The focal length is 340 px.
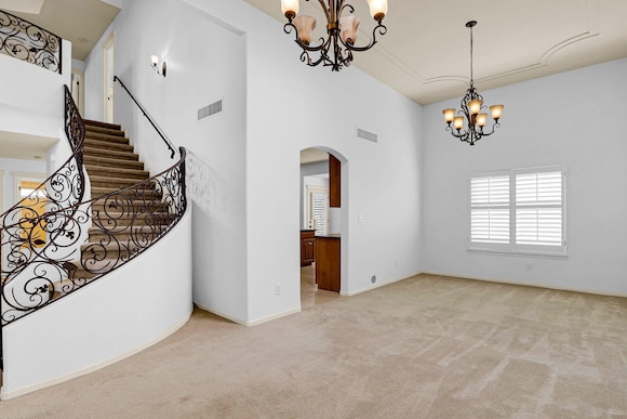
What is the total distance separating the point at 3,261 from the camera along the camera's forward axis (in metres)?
8.25

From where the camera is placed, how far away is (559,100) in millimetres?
6052

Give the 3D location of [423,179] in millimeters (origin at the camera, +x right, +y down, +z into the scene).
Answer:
(2515, -687, 7731)

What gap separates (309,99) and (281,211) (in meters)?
1.71

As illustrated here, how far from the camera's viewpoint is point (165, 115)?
560 cm

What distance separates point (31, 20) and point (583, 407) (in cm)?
1123

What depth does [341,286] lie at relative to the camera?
564 cm

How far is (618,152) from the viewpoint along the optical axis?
18.0ft

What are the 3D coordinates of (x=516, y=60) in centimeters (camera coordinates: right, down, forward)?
(333, -244, 557)

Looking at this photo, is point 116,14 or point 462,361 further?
point 116,14

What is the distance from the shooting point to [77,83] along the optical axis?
9.30 m

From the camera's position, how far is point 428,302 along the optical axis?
202 inches

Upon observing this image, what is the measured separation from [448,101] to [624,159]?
3.29m

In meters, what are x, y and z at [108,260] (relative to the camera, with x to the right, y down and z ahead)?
(-2.41, 0.60, 3.95)

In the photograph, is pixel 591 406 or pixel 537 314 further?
pixel 537 314

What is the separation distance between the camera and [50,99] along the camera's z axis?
18.2 ft

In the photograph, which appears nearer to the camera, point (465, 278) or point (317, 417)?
point (317, 417)

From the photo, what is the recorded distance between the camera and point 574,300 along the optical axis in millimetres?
5261

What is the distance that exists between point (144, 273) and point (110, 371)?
92 centimetres

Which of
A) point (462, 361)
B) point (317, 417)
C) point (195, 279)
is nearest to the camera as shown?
point (317, 417)

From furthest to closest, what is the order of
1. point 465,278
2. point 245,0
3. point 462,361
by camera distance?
point 465,278, point 245,0, point 462,361

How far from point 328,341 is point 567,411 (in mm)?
2038

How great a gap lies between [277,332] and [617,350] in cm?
346
